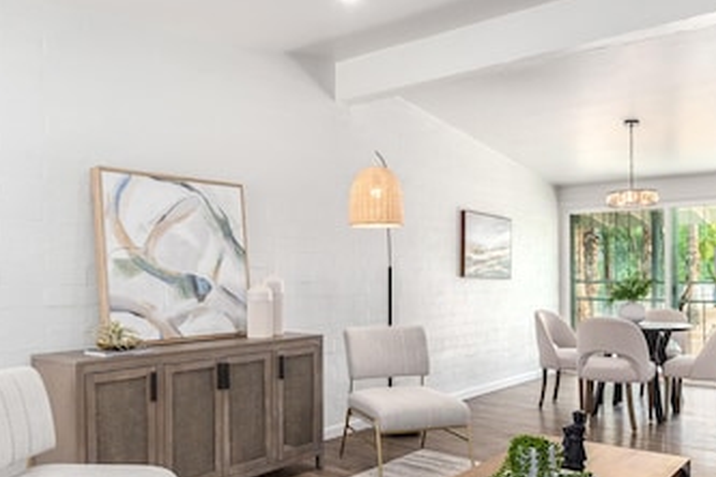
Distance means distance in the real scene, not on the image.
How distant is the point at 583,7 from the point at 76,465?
3211 mm

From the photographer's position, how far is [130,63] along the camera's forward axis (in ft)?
12.5

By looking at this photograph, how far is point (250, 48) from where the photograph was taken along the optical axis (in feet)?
14.5

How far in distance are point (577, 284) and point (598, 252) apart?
1.52ft

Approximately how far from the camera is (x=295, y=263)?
15.2 ft

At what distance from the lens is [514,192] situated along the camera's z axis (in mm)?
7261

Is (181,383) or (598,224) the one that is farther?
(598,224)

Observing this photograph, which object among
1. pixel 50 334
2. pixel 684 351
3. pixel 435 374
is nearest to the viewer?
pixel 50 334

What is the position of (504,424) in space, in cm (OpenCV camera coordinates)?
(115, 147, 525)

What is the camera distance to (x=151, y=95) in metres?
3.91

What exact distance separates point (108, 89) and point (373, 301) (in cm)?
248

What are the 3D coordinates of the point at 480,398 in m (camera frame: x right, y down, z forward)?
(1.16, 1.52, 6.33)

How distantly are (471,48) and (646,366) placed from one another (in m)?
2.69

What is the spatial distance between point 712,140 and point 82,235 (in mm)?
5184

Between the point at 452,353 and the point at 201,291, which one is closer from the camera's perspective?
the point at 201,291

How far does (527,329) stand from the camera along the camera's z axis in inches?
293

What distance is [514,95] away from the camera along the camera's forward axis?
211 inches

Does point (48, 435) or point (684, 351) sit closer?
point (48, 435)

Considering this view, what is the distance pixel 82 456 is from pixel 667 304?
20.8 ft

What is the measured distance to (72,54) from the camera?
3.57 meters

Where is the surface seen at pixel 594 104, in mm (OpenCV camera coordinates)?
(1844, -1034, 5349)

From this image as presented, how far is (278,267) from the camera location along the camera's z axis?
4.52 meters

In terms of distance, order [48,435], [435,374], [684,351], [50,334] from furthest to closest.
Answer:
1. [684,351]
2. [435,374]
3. [50,334]
4. [48,435]
